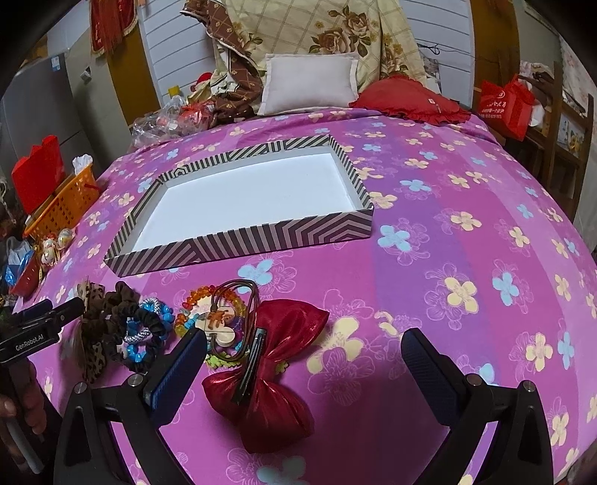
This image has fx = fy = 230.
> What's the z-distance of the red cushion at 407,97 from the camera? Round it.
about 21 inches
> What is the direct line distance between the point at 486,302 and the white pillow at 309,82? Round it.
about 38 inches
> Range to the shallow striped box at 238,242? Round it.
about 9 inches
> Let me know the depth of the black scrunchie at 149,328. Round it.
about 6 inches
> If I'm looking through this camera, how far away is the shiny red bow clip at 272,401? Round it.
about 5 inches
